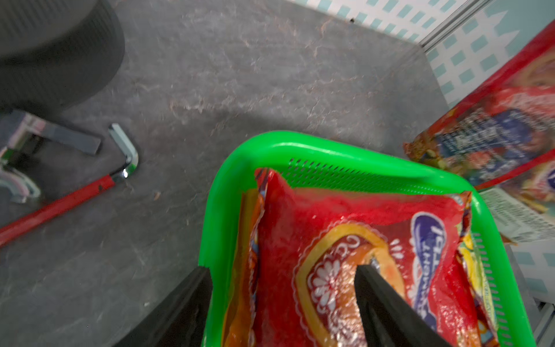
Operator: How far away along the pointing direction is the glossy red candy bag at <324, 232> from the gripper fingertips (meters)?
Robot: ~0.026 meters
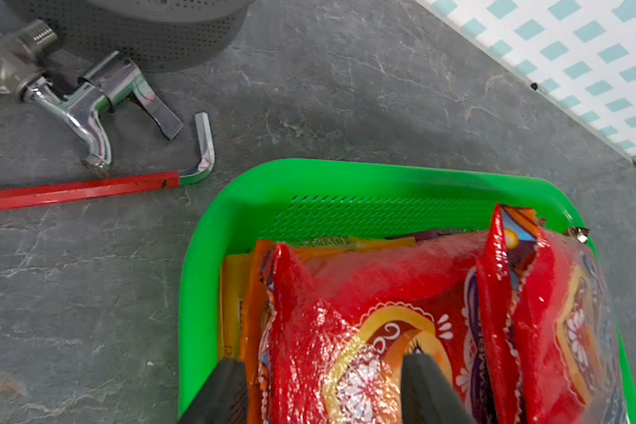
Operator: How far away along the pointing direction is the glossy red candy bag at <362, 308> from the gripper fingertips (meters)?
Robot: ~0.073 meters
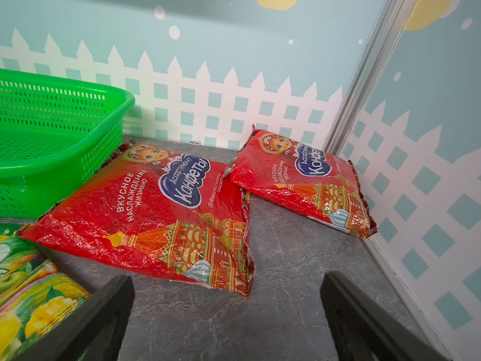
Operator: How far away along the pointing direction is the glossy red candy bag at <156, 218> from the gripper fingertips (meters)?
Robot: ~0.120 meters
